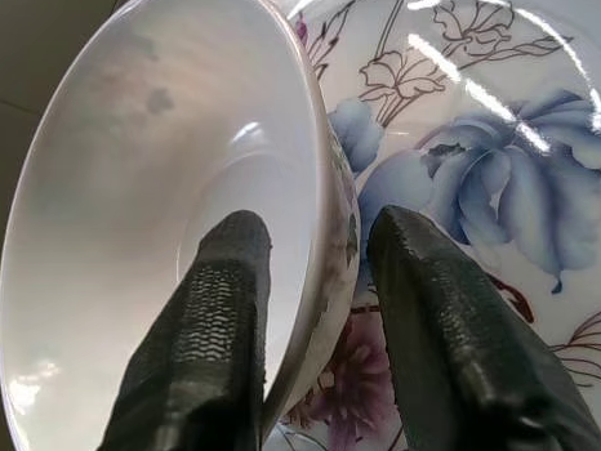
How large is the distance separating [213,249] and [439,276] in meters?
0.034

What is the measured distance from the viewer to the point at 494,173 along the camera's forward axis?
0.396ft

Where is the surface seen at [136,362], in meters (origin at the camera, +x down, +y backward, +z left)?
(0.017, -0.063, 0.020)

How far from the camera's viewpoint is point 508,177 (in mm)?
118

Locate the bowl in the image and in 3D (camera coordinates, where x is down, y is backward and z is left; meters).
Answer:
(133, 186), at (-0.014, -0.179, 0.059)

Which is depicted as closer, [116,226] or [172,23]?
[172,23]

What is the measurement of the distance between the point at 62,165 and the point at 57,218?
18 mm

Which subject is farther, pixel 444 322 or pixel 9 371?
pixel 9 371

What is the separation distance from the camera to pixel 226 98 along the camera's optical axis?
0.533 feet

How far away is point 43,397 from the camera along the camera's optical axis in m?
0.160

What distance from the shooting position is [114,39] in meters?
0.151

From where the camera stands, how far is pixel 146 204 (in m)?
0.182

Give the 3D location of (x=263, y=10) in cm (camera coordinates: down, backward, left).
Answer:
(-5.0, -11.7, 0.9)

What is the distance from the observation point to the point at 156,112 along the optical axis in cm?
16.8

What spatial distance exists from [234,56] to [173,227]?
0.066m

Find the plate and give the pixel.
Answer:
(507, 147)

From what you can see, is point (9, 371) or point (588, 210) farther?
point (9, 371)

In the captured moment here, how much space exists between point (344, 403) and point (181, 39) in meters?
0.111

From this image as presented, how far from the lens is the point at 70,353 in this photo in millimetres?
168
